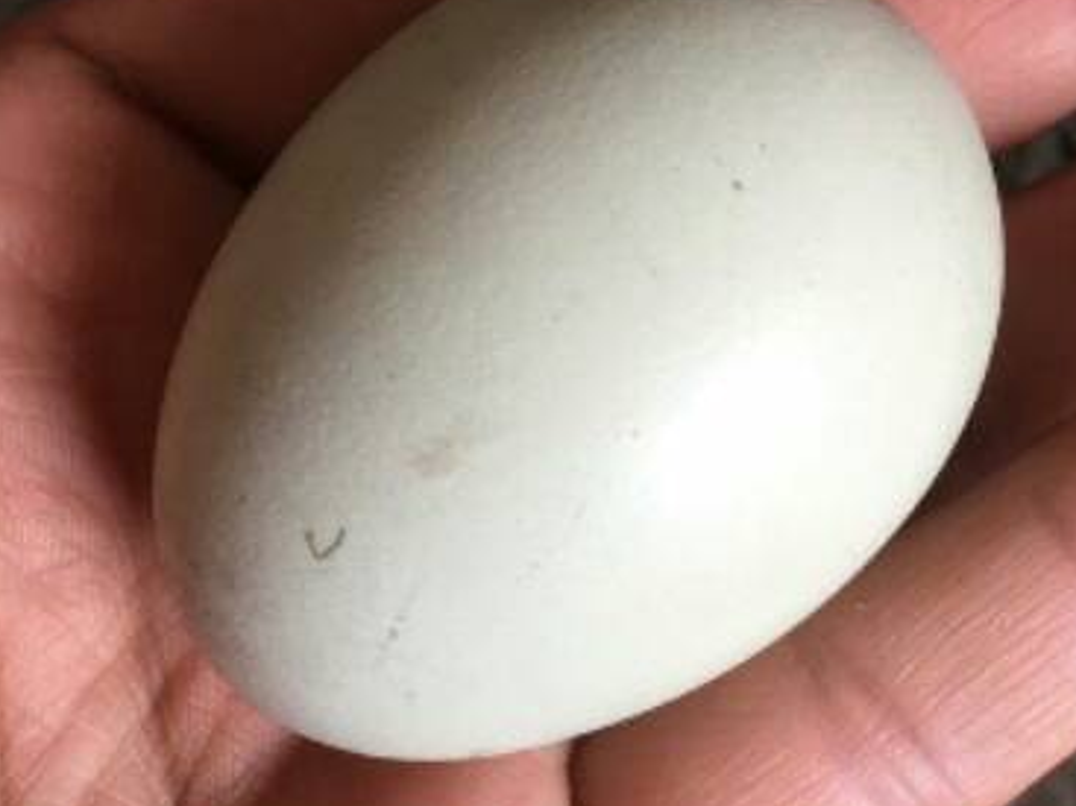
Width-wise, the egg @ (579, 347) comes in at 4.0 cm.
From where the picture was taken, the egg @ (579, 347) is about 21.1 cm away.
